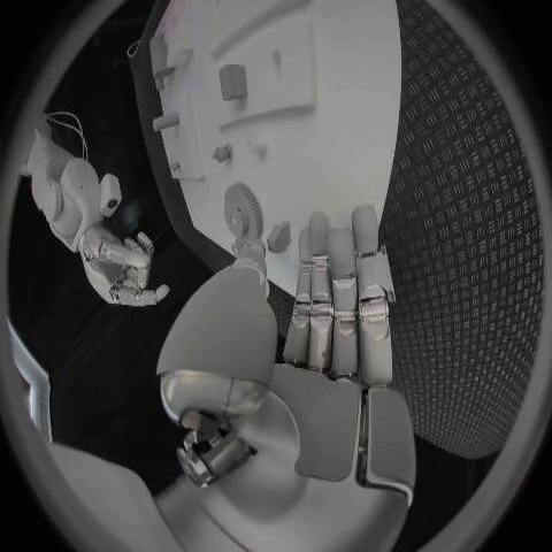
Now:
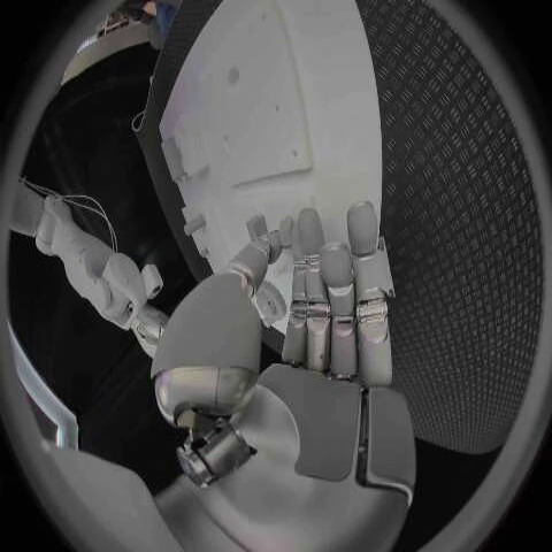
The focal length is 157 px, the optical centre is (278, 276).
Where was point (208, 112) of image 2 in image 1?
out of view
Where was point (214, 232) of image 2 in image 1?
[187, 133]
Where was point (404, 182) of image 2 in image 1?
moved
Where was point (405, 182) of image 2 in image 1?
moved
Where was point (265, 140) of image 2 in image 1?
out of view
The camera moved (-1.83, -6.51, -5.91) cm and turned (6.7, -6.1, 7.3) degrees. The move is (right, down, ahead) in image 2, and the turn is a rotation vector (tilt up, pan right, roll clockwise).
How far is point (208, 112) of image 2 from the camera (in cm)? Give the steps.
Same point in image 1: out of view, so can't triangulate
Estimated depth ≈ 12.6 cm
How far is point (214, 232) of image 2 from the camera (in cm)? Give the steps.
Same point in image 1: (187, 133)
Lens distortion: too large to triangulate
Estimated depth ≈ 25.6 cm
